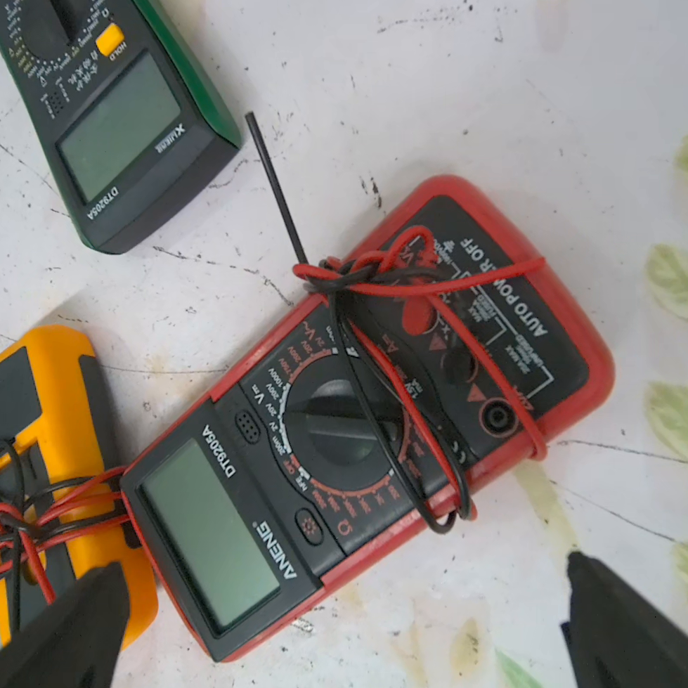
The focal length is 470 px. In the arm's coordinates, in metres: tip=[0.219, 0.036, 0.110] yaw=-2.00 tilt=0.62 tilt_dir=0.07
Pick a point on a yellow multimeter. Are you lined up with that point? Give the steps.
Yellow multimeter: at (32, 412)
Going straight down, the gripper lands at: (405, 498)
Offset right in the image ≈ -0.168 m
Offset up in the image ≈ 0.020 m
Image right, in the arm's axes = (cos(yaw), sin(yaw)) = (cos(-2.00), sin(-2.00)) = (-0.416, -0.909)
Image up, in the arm's axes = (-sin(yaw), cos(yaw)) = (0.909, -0.416)
Move = offset right × image right + offset up × image up = -0.168 × (-0.416, -0.909) + 0.020 × (0.909, -0.416) = (0.088, 0.144) m
New position = tip + move = (0.219, 0.036) + (0.088, 0.144) = (0.307, 0.180) m
Distance to move = √(0.088² + 0.144²) = 0.169 m
Lined up (within 0.02 m)? 0.169 ≥ 0.02, so no
